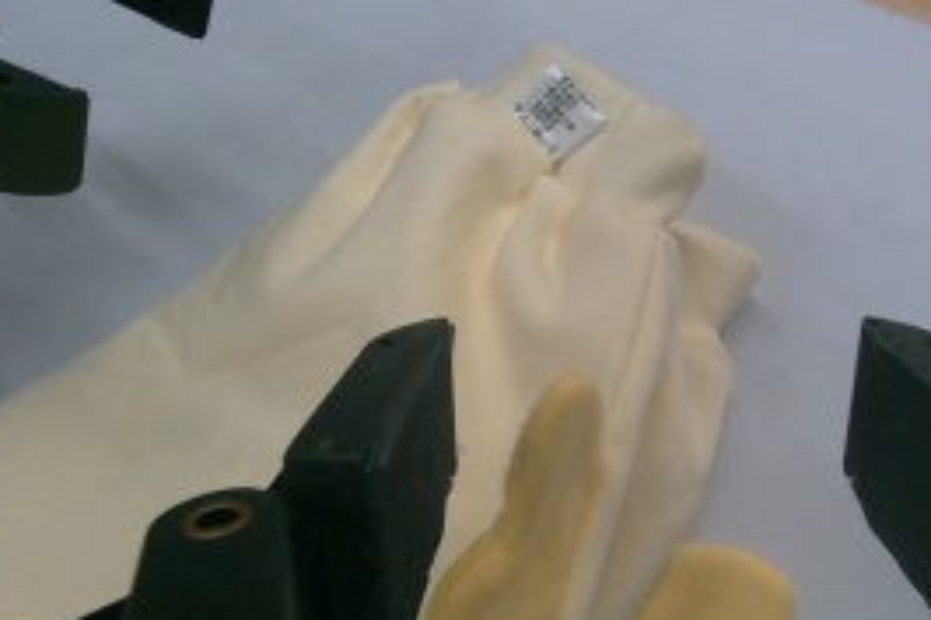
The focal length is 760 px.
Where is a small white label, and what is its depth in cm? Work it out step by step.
Location: (554, 113)
Edge pixels: (536, 135), (580, 91)
Apparent size = √((580 − 536)² + (135 − 91)²) = 62 px
Actual size ≈ 1.5 cm
Depth = focal length × actual size / apparent size = 760 × 1.5 / 62 = 18.4 cm
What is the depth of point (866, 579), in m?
0.159
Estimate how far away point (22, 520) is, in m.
0.178
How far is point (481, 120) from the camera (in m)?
0.173
